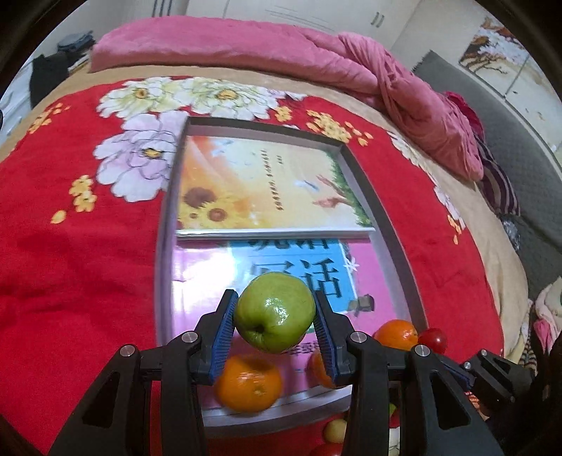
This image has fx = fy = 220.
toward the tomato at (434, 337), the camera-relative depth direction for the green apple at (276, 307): farther
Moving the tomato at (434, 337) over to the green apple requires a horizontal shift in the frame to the left.
